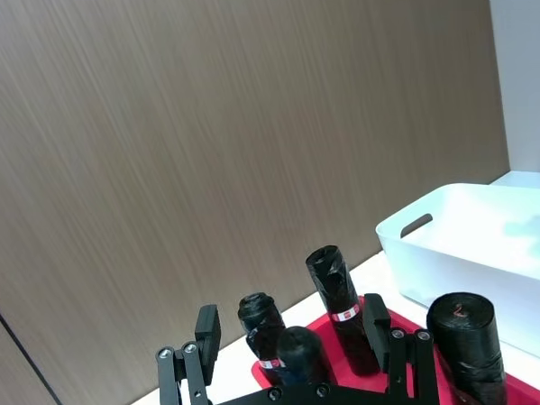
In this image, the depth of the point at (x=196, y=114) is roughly 50.9 cm.
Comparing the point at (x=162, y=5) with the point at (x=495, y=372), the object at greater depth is the point at (x=162, y=5).
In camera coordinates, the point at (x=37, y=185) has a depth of 43.9 cm.
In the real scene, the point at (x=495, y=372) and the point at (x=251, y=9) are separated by 52.3 cm, point to point.
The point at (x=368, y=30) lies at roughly 60.8 cm from the camera.
